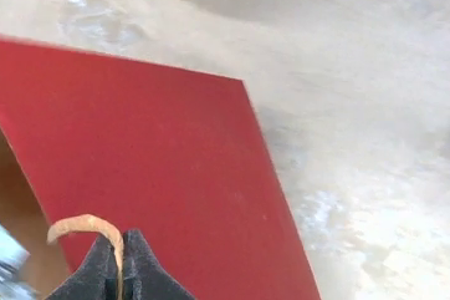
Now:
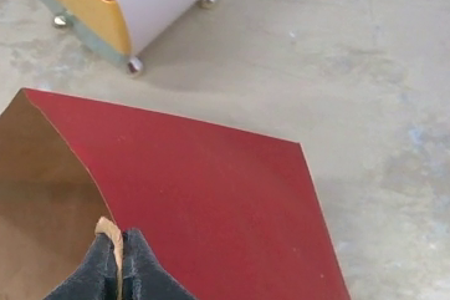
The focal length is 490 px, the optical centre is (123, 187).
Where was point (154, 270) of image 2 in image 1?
on the gripper
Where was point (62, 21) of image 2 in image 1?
out of view
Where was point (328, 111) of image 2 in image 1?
[395, 60]
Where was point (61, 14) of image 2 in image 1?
out of view
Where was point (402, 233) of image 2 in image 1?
out of view
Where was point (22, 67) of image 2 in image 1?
out of view
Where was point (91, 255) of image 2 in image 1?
on the gripper
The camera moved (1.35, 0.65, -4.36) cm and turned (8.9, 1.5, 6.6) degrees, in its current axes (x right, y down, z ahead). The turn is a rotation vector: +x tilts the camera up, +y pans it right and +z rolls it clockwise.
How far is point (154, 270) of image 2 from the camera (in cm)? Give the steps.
Same point in image 1: it moves with the camera, so can't triangulate
Depth ≈ 10.8 cm
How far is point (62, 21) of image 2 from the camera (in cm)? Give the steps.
Same point in image 1: out of view, so can't triangulate
Depth ≈ 54.8 cm
